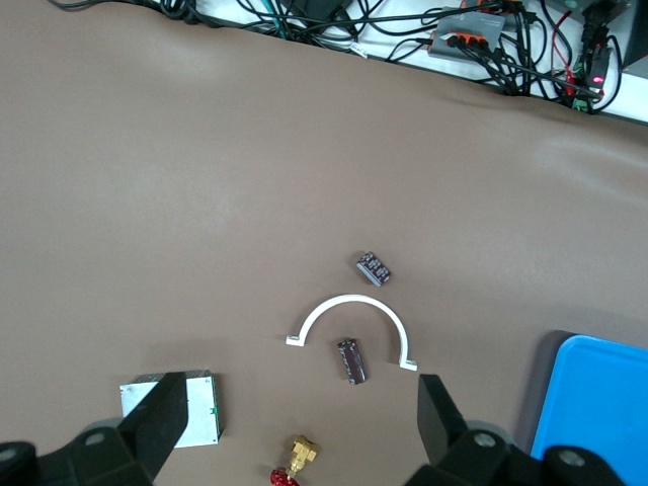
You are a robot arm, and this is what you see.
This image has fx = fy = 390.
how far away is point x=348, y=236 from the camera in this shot about 598 mm
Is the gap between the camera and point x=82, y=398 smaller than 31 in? yes
